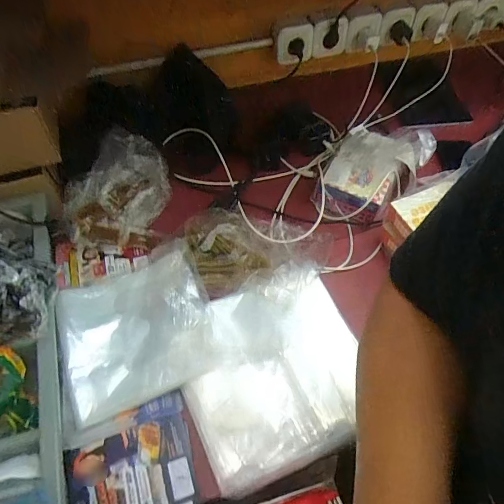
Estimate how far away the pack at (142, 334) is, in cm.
56.9
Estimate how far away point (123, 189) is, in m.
0.599
